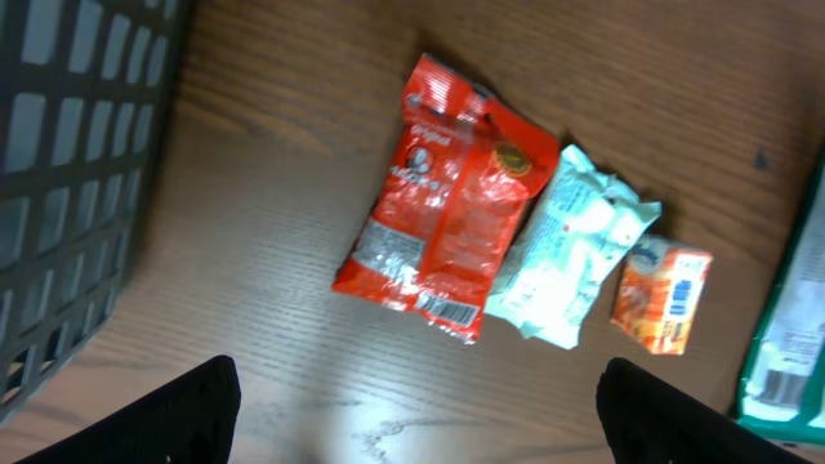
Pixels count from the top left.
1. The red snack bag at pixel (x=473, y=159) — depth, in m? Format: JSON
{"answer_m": 0.259}
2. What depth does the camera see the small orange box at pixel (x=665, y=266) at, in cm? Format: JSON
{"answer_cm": 27.5}
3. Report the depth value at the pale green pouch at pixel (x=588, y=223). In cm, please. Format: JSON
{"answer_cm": 28.5}
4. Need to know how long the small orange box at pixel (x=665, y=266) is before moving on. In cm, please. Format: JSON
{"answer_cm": 7.3}
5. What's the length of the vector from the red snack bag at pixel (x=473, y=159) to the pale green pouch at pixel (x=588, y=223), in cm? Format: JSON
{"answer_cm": 9.5}
